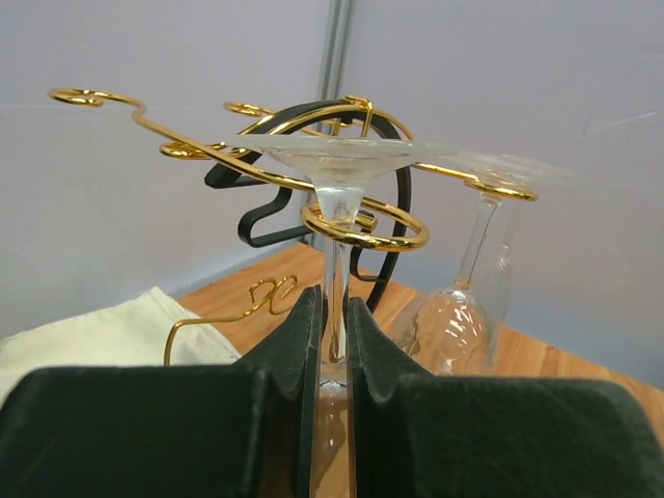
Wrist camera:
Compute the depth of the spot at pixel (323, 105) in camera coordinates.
24.9 cm.
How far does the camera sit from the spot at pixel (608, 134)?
53.7 cm.
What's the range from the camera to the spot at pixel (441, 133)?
64.5 cm.
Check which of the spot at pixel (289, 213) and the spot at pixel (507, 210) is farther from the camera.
The spot at pixel (289, 213).
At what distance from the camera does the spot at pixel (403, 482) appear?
3.0 cm.
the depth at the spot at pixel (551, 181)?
58.5 cm.
